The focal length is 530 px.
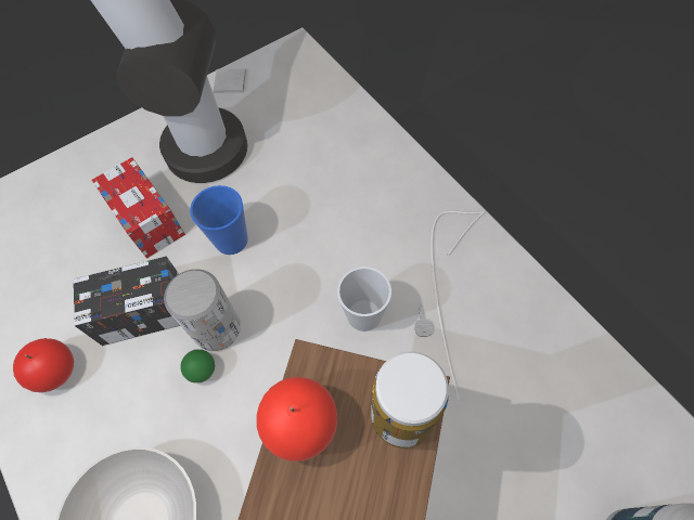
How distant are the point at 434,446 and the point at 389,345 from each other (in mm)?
212

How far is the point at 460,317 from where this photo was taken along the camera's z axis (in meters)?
0.721

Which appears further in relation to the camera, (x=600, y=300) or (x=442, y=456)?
(x=600, y=300)

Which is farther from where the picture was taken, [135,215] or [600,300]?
[600,300]

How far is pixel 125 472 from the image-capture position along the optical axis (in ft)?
2.052

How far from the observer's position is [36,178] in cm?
85.2

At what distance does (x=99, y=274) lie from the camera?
680mm

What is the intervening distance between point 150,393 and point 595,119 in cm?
182.7

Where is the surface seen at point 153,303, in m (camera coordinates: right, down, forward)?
(-0.241, 0.055, 0.659)

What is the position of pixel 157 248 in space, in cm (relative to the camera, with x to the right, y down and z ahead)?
(-27.7, -1.7, 77.6)

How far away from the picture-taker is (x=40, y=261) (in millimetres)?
781

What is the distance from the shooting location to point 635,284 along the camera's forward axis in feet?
5.316

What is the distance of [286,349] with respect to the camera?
70.8 cm

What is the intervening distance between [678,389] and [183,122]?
1.468 metres

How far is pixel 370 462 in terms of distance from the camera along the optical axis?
503 millimetres

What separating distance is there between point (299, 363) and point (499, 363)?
28.7 cm

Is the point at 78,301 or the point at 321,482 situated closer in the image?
the point at 321,482
